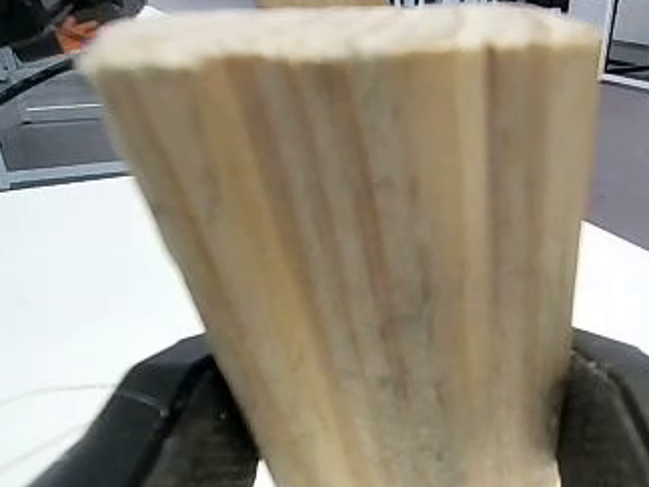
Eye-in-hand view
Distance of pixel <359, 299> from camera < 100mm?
Yes.
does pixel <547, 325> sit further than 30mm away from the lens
Yes.
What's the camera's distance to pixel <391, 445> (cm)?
Approximately 7.7cm.
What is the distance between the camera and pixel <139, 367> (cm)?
Approximately 8.0cm.
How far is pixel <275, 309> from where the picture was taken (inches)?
Approximately 2.7in.
